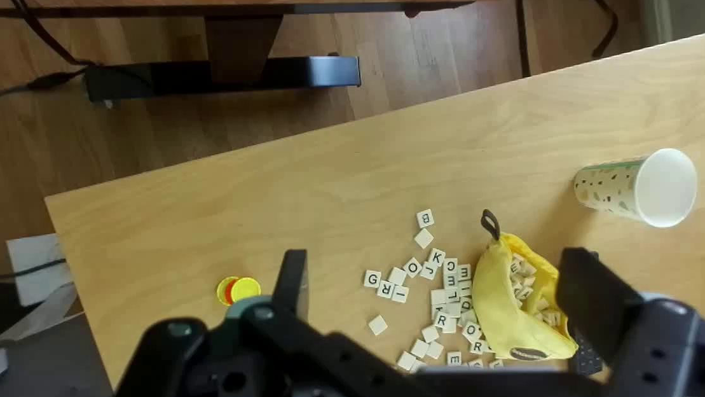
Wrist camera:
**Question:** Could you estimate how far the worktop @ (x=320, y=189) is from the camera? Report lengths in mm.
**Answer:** Depth: 536 mm.

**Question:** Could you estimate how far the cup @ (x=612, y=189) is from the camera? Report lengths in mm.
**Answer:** Depth: 559 mm.

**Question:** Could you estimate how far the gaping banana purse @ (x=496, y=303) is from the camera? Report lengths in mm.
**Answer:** Depth: 565 mm.

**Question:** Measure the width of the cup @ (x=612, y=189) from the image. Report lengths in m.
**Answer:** 0.074 m

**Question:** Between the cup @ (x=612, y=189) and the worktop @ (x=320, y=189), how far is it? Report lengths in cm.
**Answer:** approx 35.0 cm

